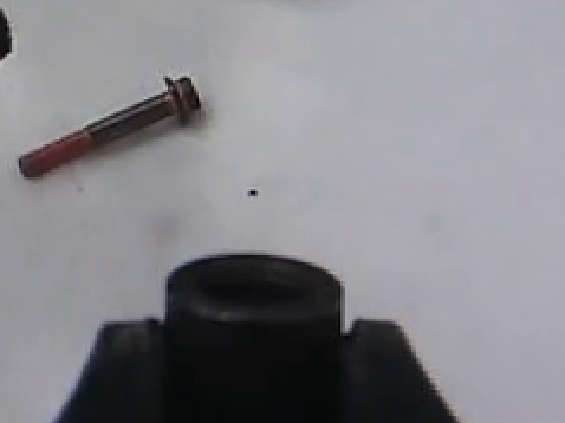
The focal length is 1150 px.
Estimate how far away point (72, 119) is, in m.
0.453
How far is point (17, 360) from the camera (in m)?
0.397
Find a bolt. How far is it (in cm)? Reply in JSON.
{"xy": [180, 100], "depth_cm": 44.3}
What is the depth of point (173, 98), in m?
0.444
